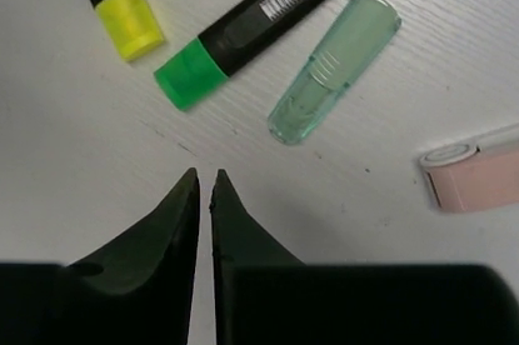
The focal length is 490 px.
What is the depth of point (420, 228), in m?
0.25
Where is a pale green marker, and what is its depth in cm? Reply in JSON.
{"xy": [369, 21], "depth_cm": 23.1}
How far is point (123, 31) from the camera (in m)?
0.26
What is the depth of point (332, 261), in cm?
26.6
